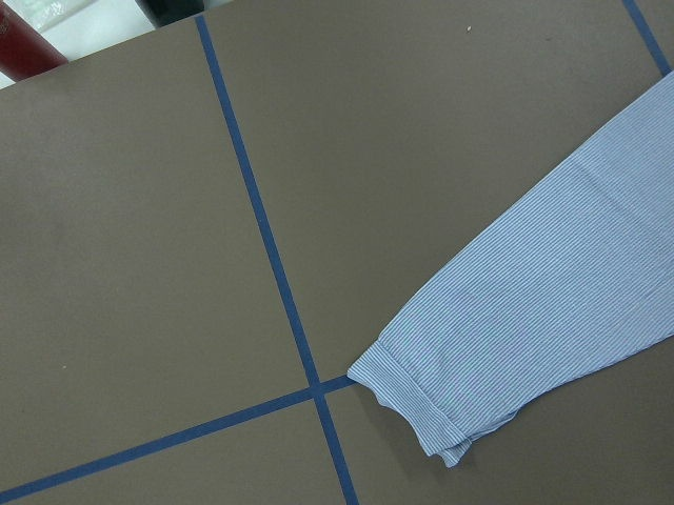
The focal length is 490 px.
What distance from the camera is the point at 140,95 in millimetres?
501

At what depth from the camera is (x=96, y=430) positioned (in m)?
0.44

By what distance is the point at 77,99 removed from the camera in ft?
1.66

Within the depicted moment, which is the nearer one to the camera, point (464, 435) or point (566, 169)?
point (464, 435)

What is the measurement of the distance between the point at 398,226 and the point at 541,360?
0.17 metres

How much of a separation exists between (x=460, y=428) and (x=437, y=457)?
0.03 m

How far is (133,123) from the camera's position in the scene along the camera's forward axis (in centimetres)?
49.6

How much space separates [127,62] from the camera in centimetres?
51.0

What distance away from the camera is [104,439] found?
44.0cm

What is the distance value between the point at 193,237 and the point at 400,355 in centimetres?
22.3

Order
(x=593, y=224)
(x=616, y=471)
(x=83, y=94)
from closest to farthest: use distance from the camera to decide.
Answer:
(x=616, y=471) < (x=593, y=224) < (x=83, y=94)

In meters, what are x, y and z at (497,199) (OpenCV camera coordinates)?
(0.146, -0.051, 0.446)

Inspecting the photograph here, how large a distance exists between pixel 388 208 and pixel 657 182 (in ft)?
0.79

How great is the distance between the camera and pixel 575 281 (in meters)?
0.42

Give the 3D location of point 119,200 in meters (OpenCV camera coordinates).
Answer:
(-0.214, -0.054, 0.482)

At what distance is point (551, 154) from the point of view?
0.45m

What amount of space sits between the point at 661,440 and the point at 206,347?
392 millimetres

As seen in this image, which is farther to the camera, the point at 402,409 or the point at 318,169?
the point at 318,169

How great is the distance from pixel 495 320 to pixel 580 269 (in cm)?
8.7

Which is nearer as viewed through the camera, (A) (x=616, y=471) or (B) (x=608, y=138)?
(A) (x=616, y=471)

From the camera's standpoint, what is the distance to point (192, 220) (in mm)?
471

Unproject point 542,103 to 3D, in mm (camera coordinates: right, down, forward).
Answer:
(192, -142, 458)

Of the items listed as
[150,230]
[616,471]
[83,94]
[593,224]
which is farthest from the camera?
[83,94]
